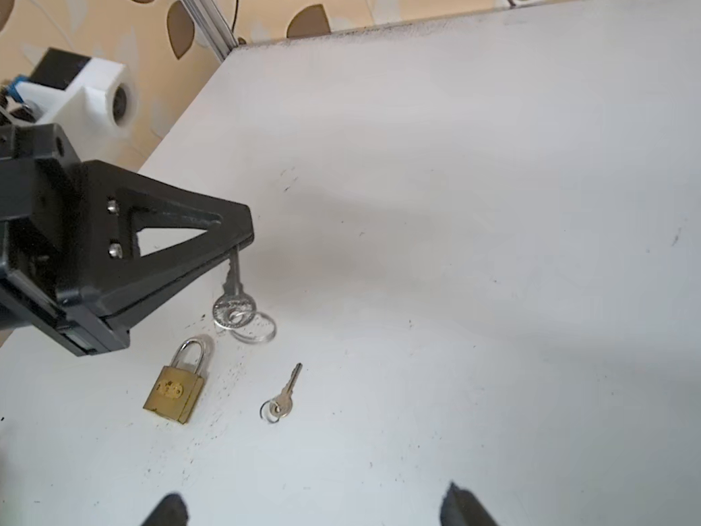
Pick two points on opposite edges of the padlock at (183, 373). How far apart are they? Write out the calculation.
Actual size ≈ 7.6 cm
Edges: (164, 416), (200, 337)
Size in the image = √((200 − 164)² + (416 − 337)²) = 87 px
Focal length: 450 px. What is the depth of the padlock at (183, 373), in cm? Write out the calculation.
Distance from the camera = focal length × actual size ÷ size in the image = 450 × 7.6 ÷ 87 = 39.3 cm
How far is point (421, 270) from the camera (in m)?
0.372
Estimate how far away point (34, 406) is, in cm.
49.7
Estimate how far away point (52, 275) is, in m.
0.188
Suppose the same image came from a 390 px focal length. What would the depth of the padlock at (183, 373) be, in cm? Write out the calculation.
Distance from the camera = focal length × actual size ÷ size in the image = 390 × 7.6 ÷ 87 = 34.1 cm
